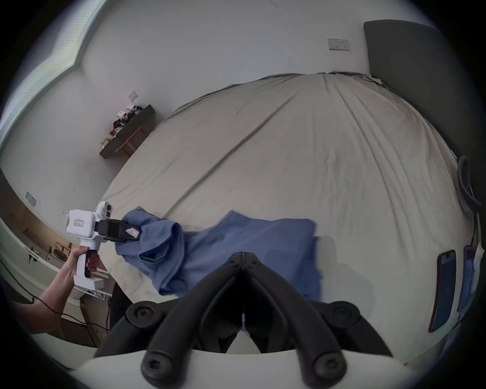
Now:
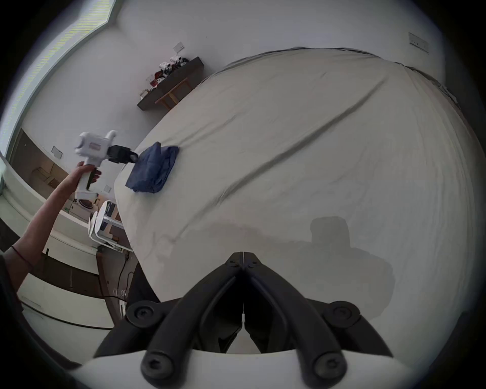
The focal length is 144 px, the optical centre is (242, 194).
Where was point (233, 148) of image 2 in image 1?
[170, 185]
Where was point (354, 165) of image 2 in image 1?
[242, 176]
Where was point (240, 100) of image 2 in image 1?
[178, 147]
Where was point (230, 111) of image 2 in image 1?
[170, 157]
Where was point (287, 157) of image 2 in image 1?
[200, 184]
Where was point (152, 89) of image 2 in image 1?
[112, 138]
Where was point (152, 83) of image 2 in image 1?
[111, 133]
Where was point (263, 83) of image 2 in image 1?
[195, 128]
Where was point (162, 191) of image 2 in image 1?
hidden
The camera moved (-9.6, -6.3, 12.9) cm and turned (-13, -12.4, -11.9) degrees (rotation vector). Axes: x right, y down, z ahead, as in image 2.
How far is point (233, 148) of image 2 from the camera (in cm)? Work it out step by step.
In image 1: (170, 185)
Lens distortion: too large to triangulate
Depth ≈ 32.0 cm
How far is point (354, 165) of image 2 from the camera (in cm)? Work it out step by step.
In image 1: (242, 176)
Lens distortion: too large to triangulate
Depth ≈ 18.6 cm
